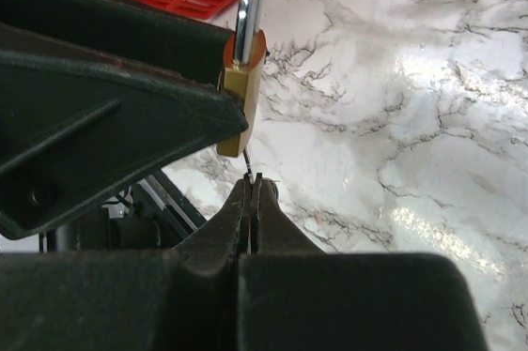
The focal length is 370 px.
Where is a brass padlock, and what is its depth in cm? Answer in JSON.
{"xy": [245, 47], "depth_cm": 10.0}
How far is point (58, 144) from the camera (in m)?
0.110
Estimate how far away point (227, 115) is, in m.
0.104
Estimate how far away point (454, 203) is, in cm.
24.2
